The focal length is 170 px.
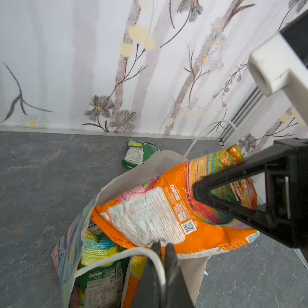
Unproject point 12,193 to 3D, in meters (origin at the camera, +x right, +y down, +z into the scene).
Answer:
(-0.315, 0.082, 0.404)

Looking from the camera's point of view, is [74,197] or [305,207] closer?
[305,207]

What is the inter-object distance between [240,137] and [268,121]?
0.159 m

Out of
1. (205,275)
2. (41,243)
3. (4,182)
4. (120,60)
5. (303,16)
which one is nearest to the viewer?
(303,16)

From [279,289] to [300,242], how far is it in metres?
0.581

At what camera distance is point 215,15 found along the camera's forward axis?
1.675 ft

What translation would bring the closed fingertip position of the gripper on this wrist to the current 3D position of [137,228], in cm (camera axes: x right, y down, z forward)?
(-2.1, 1.9, 7.7)

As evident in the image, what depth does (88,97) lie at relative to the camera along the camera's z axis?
0.558 m

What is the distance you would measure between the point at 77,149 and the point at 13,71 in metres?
0.232

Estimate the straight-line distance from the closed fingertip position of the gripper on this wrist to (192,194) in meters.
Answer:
0.070

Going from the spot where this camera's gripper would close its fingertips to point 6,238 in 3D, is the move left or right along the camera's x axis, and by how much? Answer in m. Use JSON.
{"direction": "left", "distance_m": 0.289}

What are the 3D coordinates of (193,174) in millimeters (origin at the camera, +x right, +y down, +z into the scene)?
(36, 17, 155)

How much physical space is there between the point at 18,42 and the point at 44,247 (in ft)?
1.400

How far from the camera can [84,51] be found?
1.523 ft

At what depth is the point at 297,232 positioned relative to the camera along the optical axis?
10.5cm

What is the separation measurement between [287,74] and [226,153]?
0.215ft

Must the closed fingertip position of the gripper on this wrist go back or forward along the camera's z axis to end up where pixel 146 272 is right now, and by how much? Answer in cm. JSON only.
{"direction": "back", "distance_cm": 2.3}

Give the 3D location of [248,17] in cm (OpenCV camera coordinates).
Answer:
(31.3, -42.5, 54.7)

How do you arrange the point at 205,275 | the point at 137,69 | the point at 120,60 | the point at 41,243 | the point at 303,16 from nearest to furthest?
the point at 303,16, the point at 41,243, the point at 205,275, the point at 120,60, the point at 137,69

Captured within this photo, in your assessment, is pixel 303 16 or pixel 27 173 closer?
pixel 303 16

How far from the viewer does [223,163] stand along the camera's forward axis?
0.466 feet

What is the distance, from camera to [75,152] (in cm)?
53.5

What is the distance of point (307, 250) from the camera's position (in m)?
0.101

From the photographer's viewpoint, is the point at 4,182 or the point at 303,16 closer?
the point at 303,16

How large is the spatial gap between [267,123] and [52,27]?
0.864 metres

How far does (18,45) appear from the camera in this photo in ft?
1.353

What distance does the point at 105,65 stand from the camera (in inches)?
20.00
